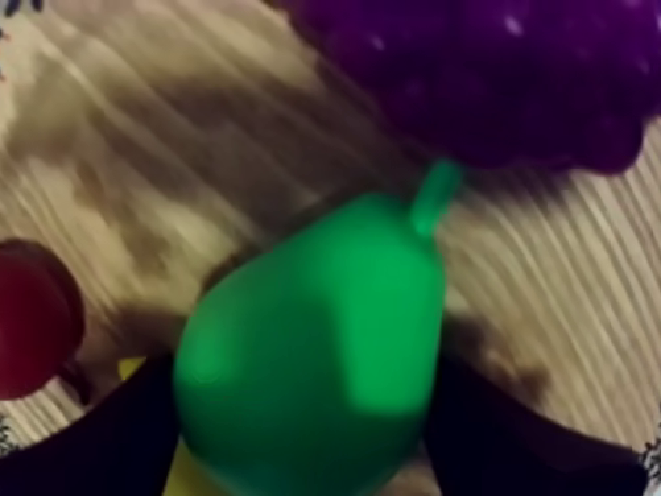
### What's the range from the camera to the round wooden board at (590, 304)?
The camera is 15.5cm from the round wooden board at (590, 304).

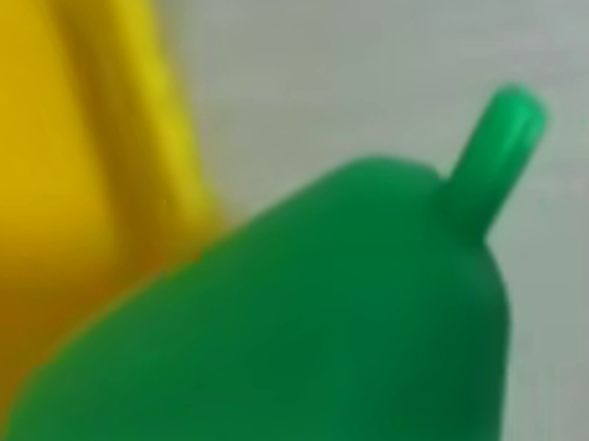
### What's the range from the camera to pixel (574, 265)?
The camera is 35.4cm from pixel (574, 265).

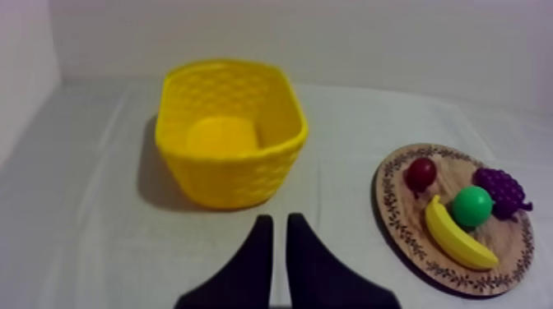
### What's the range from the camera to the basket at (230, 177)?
The camera is 36.9cm from the basket at (230, 177).

